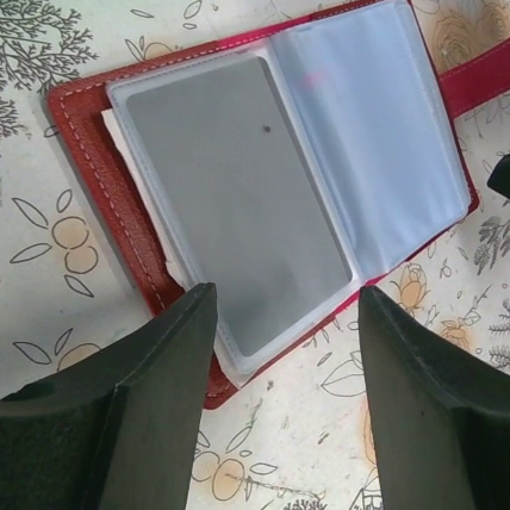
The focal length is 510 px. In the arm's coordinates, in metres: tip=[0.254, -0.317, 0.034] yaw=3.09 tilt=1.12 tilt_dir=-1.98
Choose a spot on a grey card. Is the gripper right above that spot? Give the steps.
Grey card: at (213, 129)
Where the gripper would land: (257, 293)
Gap right in the picture ≈ -0.017 m
Gap up in the picture ≈ 0.051 m
Picture right, in the arm's axes = (cos(yaw), sin(yaw)) = (cos(3.09), sin(3.09)) = (-0.999, 0.052)
Picture up, in the arm's axes = (-sin(yaw), cos(yaw)) = (-0.052, -0.999)
Move = gap right × picture right + gap up × picture up = -0.017 × (-0.999, 0.052) + 0.051 × (-0.052, -0.999) = (0.014, -0.052) m
Goal = tip + move = (0.254, -0.317) + (0.014, -0.052) = (0.268, -0.369) m
Distance to move = √(0.014² + (-0.052)²) = 0.054 m
Lined up (within 0.02 m)? 0.054 ≥ 0.02, so no
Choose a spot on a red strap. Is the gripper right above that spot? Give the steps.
Red strap: at (487, 75)
Where the gripper would land: (257, 293)
Gap right in the picture ≈ 0.114 m
Gap up in the picture ≈ 0.099 m
Picture right, in the arm's axes = (cos(yaw), sin(yaw)) = (cos(3.09), sin(3.09)) = (-0.999, 0.052)
Picture up, in the arm's axes = (-sin(yaw), cos(yaw)) = (-0.052, -0.999)
Move = gap right × picture right + gap up × picture up = 0.114 × (-0.999, 0.052) + 0.099 × (-0.052, -0.999) = (-0.119, -0.093) m
Goal = tip + move = (0.254, -0.317) + (-0.119, -0.093) = (0.135, -0.410) m
Distance to move = √((-0.119)² + (-0.093)²) = 0.151 m
Lined up (within 0.02 m)? 0.151 ≥ 0.02, so no
